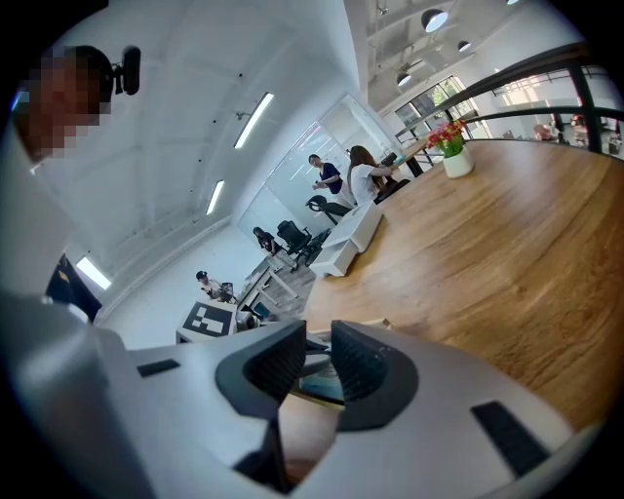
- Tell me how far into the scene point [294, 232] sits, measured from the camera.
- 11.8 ft
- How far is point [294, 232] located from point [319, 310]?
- 10.6 ft
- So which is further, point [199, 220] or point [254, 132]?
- point [199, 220]
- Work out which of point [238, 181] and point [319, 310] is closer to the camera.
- point [319, 310]
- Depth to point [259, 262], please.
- 15.4 ft
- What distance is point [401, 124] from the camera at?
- 12.9 ft
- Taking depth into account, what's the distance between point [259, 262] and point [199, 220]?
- 7.6 ft
